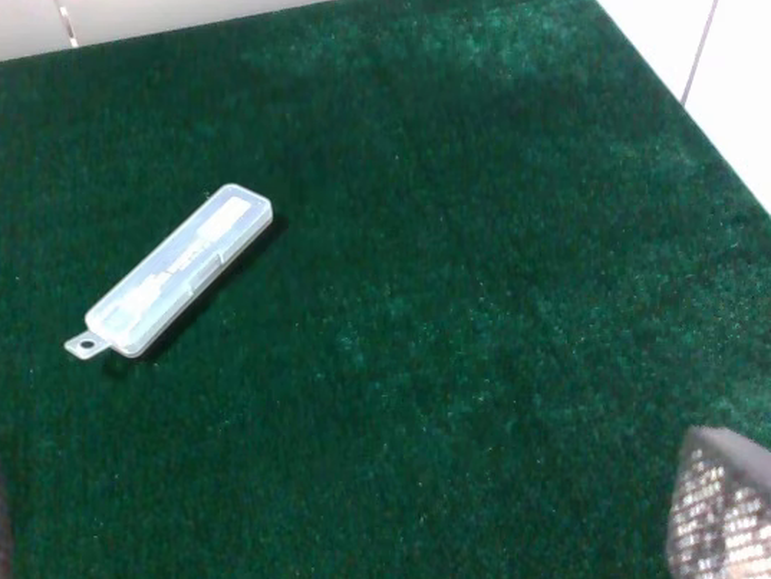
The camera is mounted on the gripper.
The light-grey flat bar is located 376 millimeters from the end effector's fingertips.
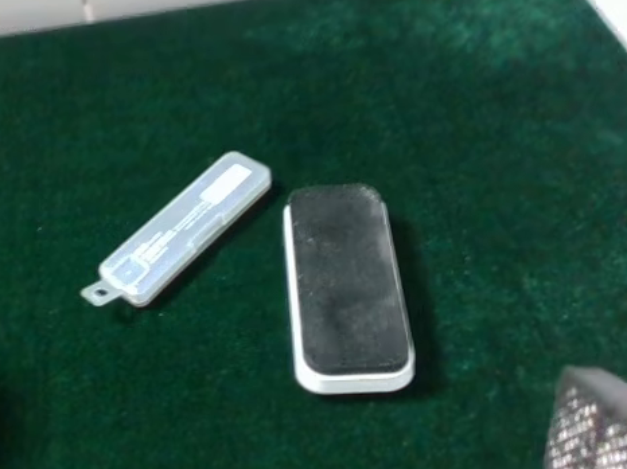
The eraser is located 332 millimeters from the end effector's fingertips.
